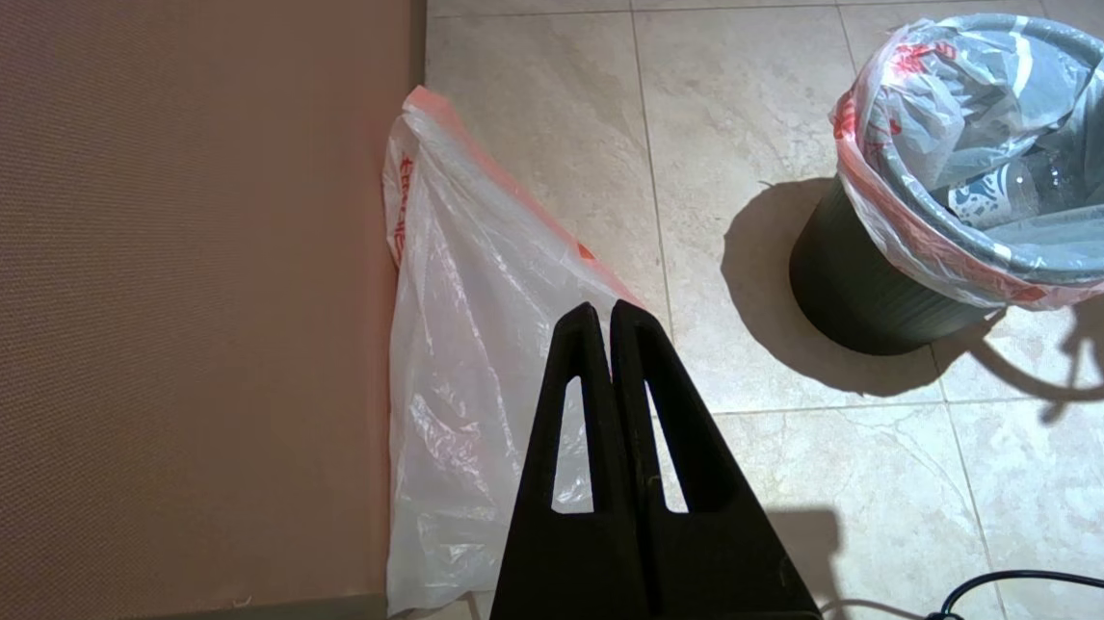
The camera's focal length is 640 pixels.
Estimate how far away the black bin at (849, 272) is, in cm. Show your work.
Physical size ≈ 17.9 cm
Edges: (801, 232), (932, 343)
Apparent size = √((932 − 801)² + (343 − 232)²) = 172 px
Depth = focal length × physical size / apparent size = 640 × 17.9 / 172 = 66.6 cm
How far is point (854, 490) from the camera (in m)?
0.685
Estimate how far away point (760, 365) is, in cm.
73.1
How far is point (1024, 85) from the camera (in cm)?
54.6
